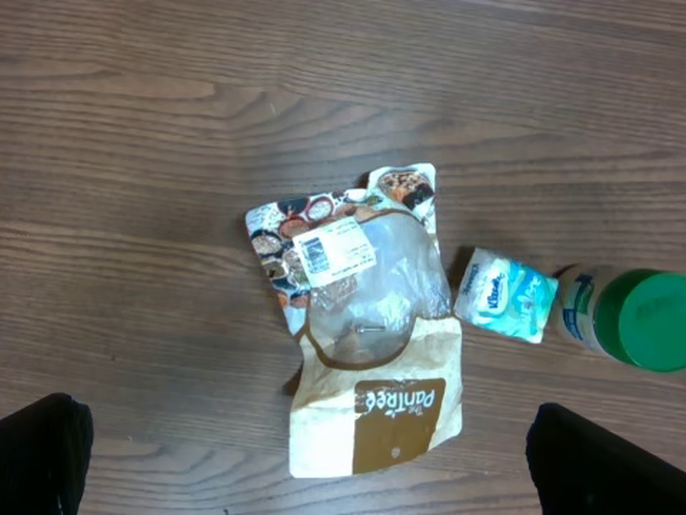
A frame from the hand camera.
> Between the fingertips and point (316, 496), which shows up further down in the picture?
point (316, 496)
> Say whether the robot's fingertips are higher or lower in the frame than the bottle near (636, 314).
lower
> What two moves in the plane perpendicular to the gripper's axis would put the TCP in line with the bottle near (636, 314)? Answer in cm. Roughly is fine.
right 21 cm / down 9 cm
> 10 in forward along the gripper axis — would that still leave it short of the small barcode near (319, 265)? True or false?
false
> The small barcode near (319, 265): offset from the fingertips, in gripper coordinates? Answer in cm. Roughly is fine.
right 1 cm / down 7 cm / forward 21 cm
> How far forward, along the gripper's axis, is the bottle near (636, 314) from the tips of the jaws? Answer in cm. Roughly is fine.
approx. 18 cm
